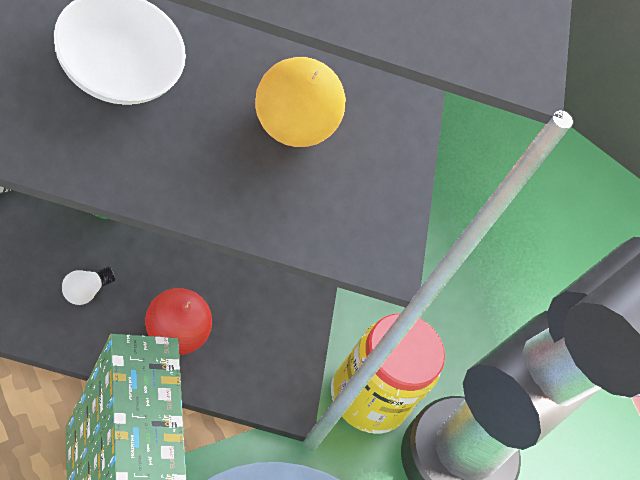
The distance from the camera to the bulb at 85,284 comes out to 1.71 meters.
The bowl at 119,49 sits 1.54 meters from the camera.
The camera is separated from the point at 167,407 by 1.49 meters.
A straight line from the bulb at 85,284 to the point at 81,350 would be 0.06 meters long.
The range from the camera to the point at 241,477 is 1.69 meters.
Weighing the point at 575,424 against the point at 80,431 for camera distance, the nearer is the point at 80,431.
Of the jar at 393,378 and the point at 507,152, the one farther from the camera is the point at 507,152.
